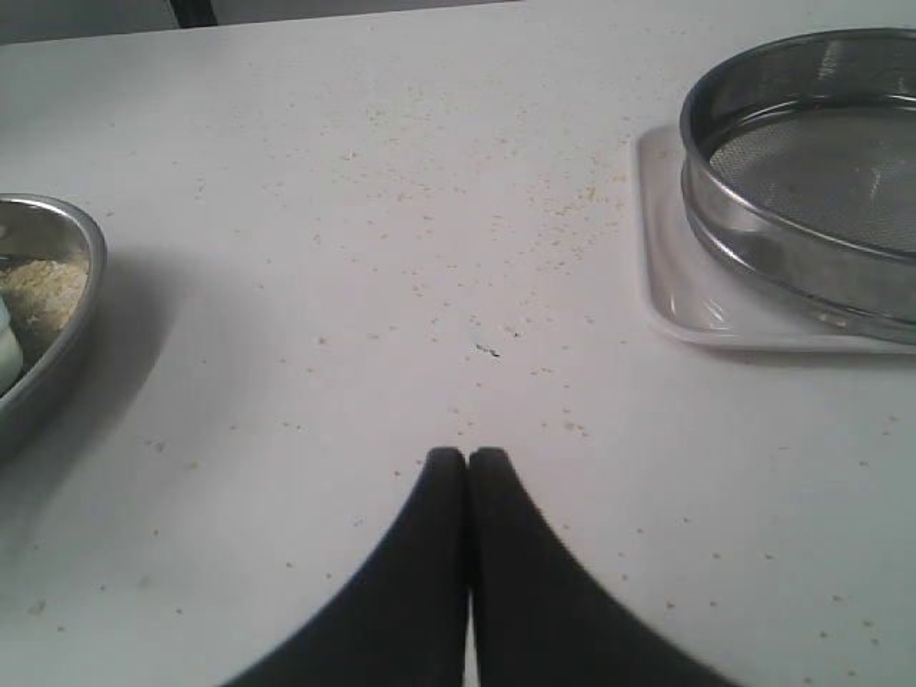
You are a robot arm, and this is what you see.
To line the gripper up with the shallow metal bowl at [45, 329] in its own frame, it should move 21 centimetres to the left and 6 centimetres down.
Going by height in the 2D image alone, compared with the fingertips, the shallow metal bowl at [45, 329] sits higher.
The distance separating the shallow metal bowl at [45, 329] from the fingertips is 32 centimetres.
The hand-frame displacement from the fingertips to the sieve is 13 centimetres to the right, 0 centimetres up and 17 centimetres forward.
